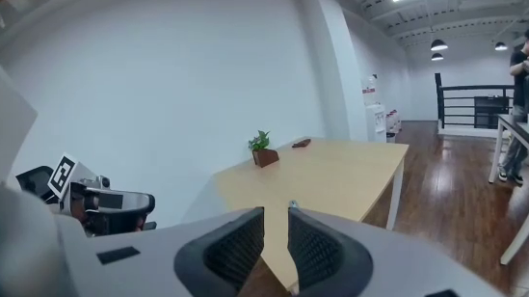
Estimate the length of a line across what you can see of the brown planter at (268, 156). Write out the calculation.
True size ≈ 16.1 cm
Opposite edges: (255, 160), (277, 154)
Apparent size = √((277 − 255)² + (160 − 154)²) = 23 px
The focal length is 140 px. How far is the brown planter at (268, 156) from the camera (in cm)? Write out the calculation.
Depth = focal length × true size / apparent size = 140 × 16.1 / 23 = 98.0 cm
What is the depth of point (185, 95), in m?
0.91
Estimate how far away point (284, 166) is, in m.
0.91
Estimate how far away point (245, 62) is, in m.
1.11
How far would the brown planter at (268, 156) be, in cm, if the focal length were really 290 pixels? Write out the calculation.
Depth = focal length × true size / apparent size = 290 × 16.1 / 23 = 203.0 cm
